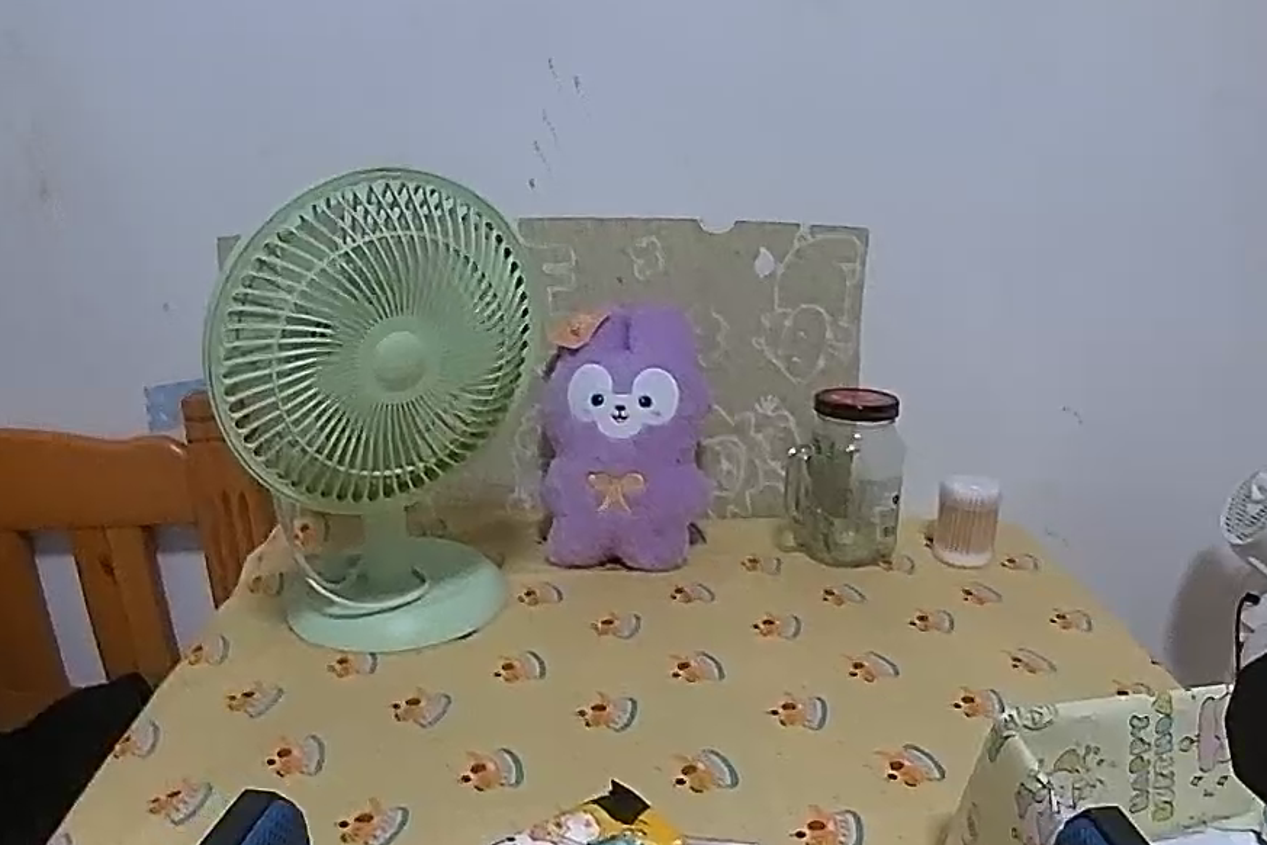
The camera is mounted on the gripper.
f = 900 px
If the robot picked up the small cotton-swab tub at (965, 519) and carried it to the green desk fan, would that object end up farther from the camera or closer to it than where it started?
closer
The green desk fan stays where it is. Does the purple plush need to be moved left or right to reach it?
left
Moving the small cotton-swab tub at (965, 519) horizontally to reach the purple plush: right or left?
left
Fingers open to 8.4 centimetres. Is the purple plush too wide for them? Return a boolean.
true
